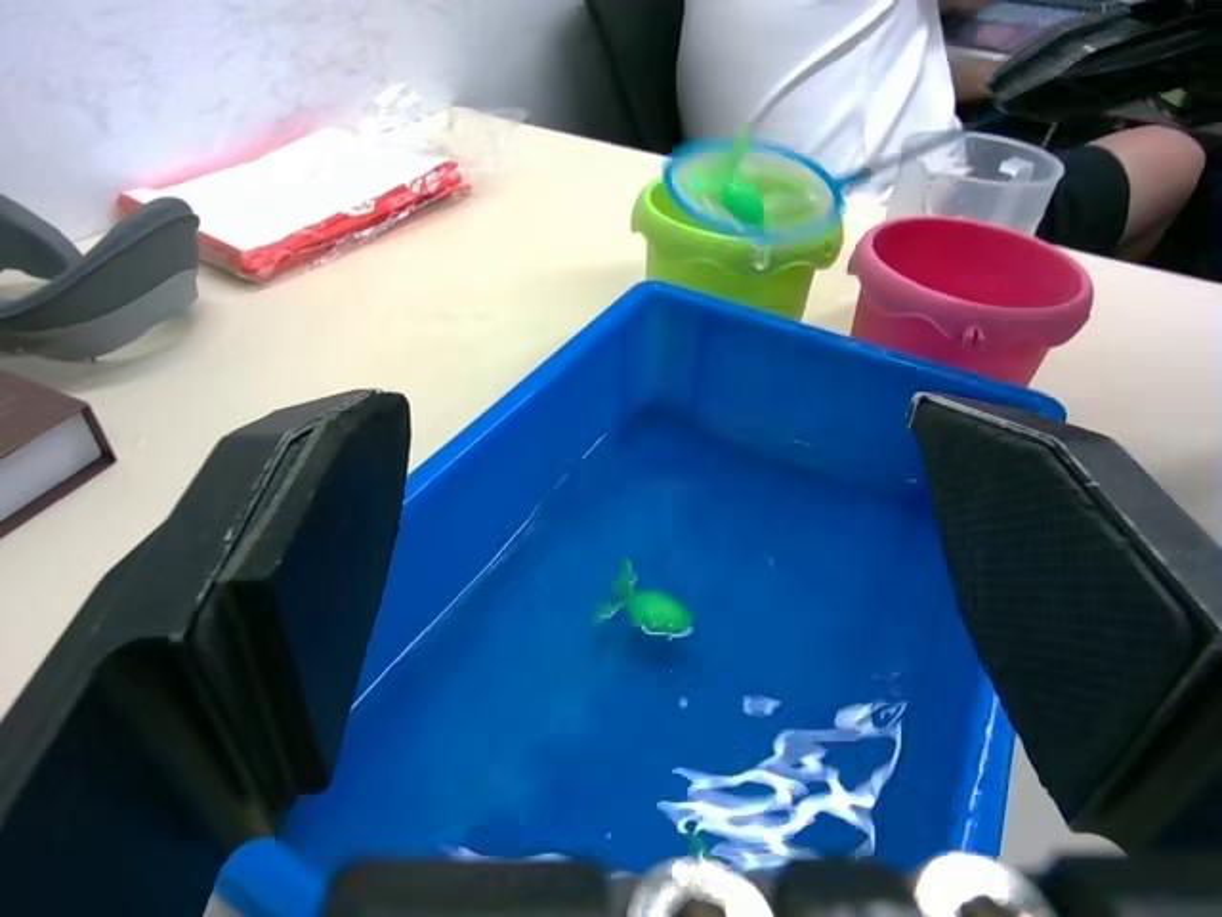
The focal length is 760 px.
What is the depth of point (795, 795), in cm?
23.2
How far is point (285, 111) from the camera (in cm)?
67.3
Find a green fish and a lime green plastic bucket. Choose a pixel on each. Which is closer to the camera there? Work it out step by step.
Green fish: pixel (655, 612), depth ≈ 28.5 cm
Lime green plastic bucket: pixel (690, 256), depth ≈ 37.6 cm
Comparison: 28.5 < 37.6
Closer: green fish
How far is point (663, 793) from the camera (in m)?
0.235
